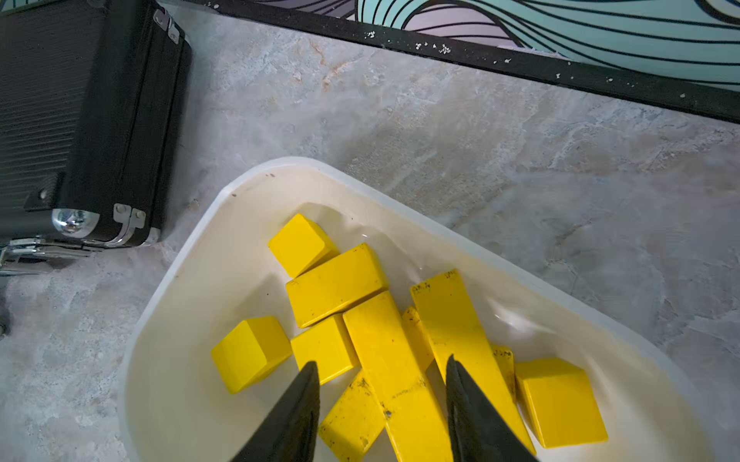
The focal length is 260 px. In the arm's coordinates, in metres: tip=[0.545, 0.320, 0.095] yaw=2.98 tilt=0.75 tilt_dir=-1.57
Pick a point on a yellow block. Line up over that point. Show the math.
Yellow block: at (556, 393)
Spot straight below the gripper: (391, 353)
Offset right in the image ~ 0.081 m
Offset up in the image ~ -0.015 m
Image right, in the arm's axes = (cos(yaw), sin(yaw)) = (cos(2.98), sin(2.98)) = (-0.987, 0.161)
Image up, in the arm's axes = (-sin(yaw), cos(yaw)) = (-0.161, -0.987)
Move = offset right * image right + offset up * image up = 0.081 * (-0.987, 0.161) + (-0.015) * (-0.161, -0.987) = (-0.078, 0.028) m
New position = tip + move = (0.545, 0.320) + (-0.078, 0.028) = (0.467, 0.348) m
Length of the move = sqrt((-0.078)**2 + 0.028**2) = 0.083 m
Lined up already (within 0.02 m)? 0.083 >= 0.02, so no
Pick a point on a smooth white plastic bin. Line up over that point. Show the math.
Smooth white plastic bin: at (183, 420)
Spot straight below the gripper: (391, 353)
Offset right in the image ~ -0.116 m
Offset up in the image ~ -0.034 m
Image right, in the arm's axes = (cos(yaw), sin(yaw)) = (cos(2.98), sin(2.98)) = (-0.987, 0.161)
Image up, in the arm's axes = (-sin(yaw), cos(yaw)) = (-0.161, -0.987)
Move = offset right * image right + offset up * image up = -0.116 * (-0.987, 0.161) + (-0.034) * (-0.161, -0.987) = (0.120, 0.015) m
New position = tip + move = (0.545, 0.320) + (0.120, 0.015) = (0.665, 0.335) m
Length of the move = sqrt(0.120**2 + 0.015**2) = 0.121 m
Lined up already (within 0.02 m)? 0.121 >= 0.02, so no
